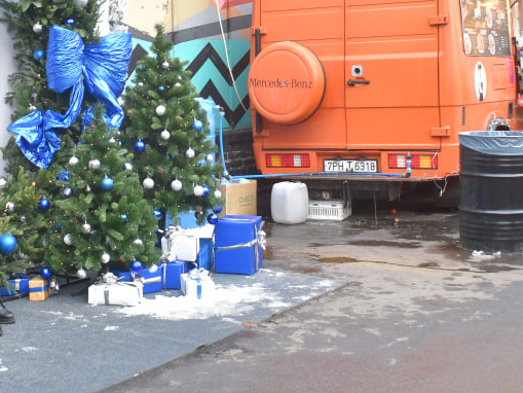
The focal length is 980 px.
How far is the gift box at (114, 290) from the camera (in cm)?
669.5
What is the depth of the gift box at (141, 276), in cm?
703.5
